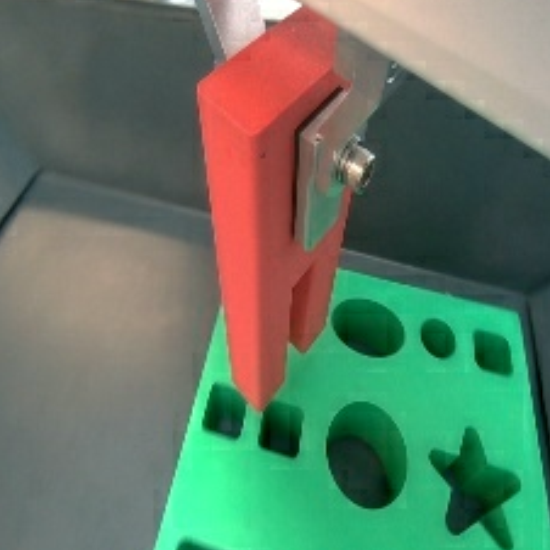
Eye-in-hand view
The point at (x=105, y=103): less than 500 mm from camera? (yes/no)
Yes.
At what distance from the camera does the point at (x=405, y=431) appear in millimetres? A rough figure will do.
260 mm.
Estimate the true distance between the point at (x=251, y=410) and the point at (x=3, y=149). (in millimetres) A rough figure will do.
365 mm.
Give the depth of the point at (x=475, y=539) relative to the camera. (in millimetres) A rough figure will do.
231 mm.
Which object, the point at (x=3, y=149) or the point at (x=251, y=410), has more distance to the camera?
The point at (x=3, y=149).
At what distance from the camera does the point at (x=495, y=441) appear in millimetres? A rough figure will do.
259 mm.
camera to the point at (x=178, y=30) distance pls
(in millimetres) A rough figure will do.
312 mm.
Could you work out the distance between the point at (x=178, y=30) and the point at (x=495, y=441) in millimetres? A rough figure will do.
334 mm.
